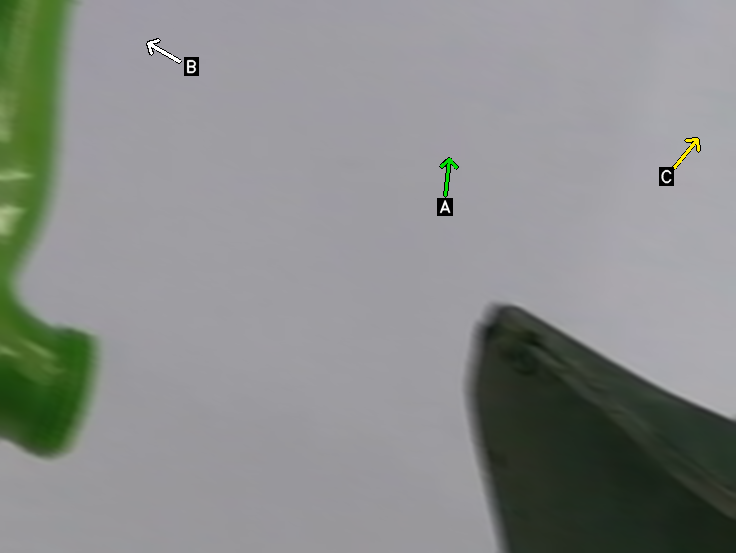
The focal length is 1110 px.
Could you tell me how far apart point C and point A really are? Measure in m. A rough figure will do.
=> 0.15 m.
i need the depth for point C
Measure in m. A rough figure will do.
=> 0.72 m.
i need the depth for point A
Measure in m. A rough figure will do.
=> 0.72 m.
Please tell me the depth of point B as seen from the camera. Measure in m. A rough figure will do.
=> 0.73 m.
